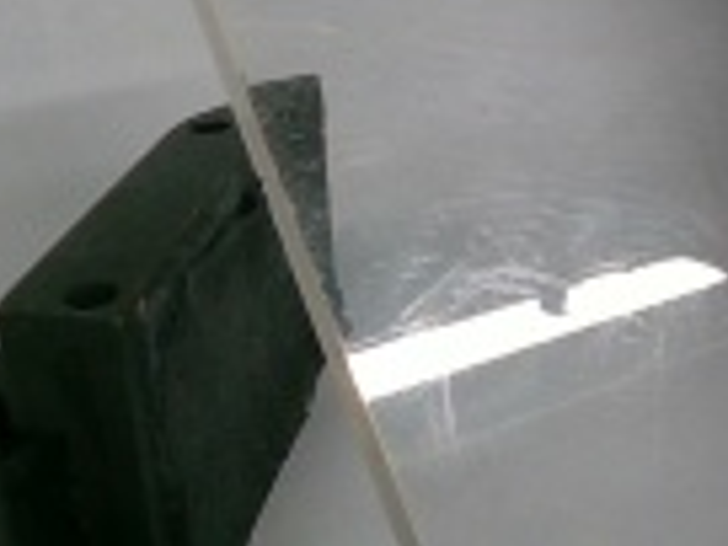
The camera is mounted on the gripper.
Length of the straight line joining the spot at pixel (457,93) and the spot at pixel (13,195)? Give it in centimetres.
4.2 centimetres.
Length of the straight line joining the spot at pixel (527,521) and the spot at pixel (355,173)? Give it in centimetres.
4.0 centimetres.
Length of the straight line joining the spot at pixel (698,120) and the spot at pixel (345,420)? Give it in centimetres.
6.1 centimetres.
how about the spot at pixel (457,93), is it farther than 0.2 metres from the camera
Nope.
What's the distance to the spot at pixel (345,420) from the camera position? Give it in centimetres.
10.7 centimetres.
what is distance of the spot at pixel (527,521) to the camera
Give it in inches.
4.7 inches.
